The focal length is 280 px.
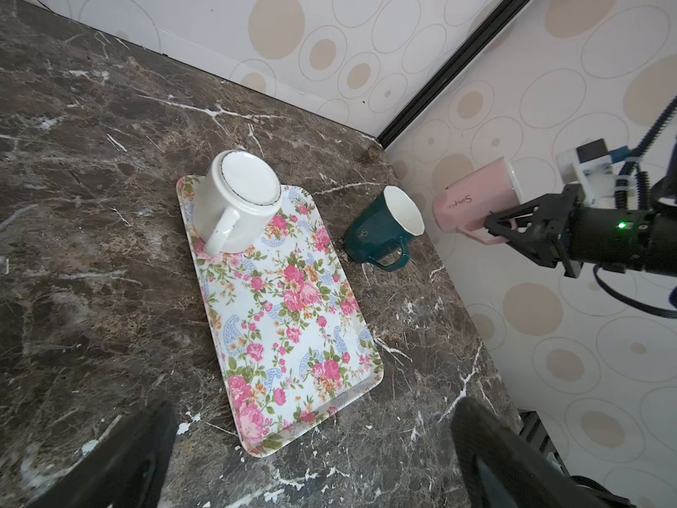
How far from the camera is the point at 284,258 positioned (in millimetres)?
386

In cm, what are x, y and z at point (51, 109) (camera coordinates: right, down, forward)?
(-30.5, -14.4, 27.4)

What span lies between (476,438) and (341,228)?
1.425ft

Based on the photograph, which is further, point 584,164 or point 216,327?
point 584,164

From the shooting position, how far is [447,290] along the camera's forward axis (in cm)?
65.0

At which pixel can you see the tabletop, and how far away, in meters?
(41, 263), 0.213 meters

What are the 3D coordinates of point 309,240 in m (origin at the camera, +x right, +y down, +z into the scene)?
(-0.046, -0.020, 0.436)

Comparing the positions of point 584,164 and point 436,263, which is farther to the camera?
point 436,263

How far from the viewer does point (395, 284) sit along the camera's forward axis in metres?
0.53

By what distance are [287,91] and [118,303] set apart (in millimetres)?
534

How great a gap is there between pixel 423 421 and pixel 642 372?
0.43m

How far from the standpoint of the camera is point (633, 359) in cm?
55.2

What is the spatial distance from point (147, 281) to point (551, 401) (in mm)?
771

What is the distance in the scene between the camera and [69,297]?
0.22 metres

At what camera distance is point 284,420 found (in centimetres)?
28.6

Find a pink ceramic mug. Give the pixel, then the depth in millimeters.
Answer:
(477, 198), 405 millimeters

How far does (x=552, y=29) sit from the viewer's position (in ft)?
2.01

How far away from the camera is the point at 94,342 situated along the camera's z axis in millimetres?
214

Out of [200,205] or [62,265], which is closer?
[62,265]
